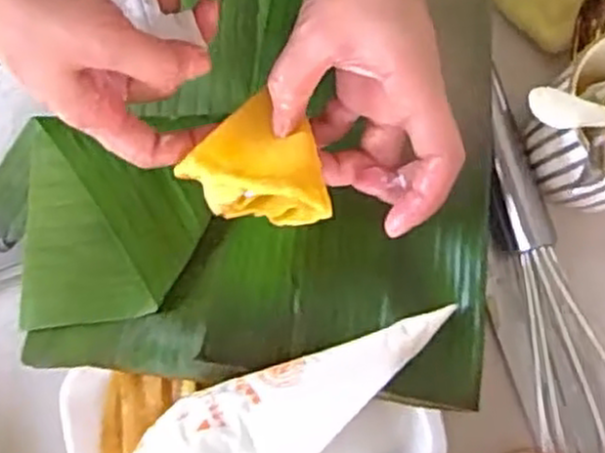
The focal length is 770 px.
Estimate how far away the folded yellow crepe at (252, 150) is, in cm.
38.2
